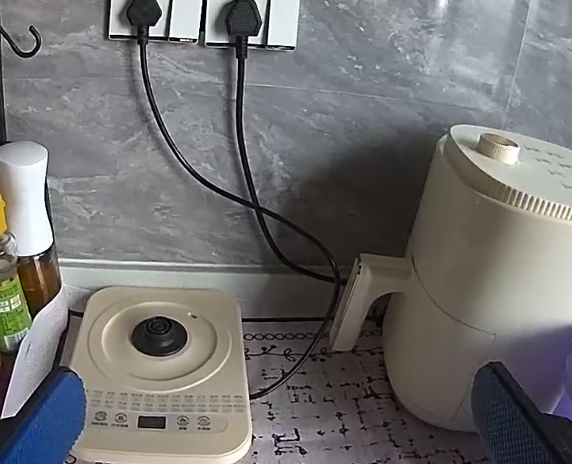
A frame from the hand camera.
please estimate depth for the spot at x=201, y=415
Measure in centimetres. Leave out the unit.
40.0
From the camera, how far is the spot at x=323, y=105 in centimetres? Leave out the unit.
48.8
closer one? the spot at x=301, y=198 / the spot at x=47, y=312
spot at x=47, y=312
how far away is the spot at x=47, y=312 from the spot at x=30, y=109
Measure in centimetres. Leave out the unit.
21.2
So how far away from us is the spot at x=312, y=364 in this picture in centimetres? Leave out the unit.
51.4
